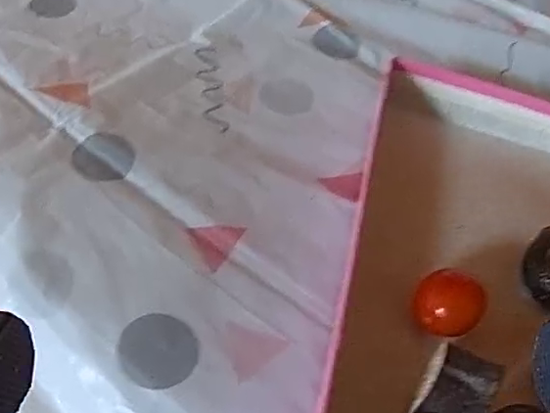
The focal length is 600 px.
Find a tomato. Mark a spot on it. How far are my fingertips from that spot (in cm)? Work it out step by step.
Where the fingertips would meet: pixel (280, 296), depth ≈ 13.1 cm
Tomato: pixel (446, 302), depth ≈ 22.3 cm
Ahead = object depth − fingertip depth = 22.3 − 13.1 = 9.2 cm
Right of the fingertips ≈ 6.5 cm
Down from the fingertips ≈ 2.9 cm
Distance = √(ahead² + right² + down²) = √(9.2² + 6.5² + 2.9²) = 11.6 cm
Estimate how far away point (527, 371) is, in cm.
22.8
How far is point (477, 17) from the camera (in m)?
0.418
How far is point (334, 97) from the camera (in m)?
0.341
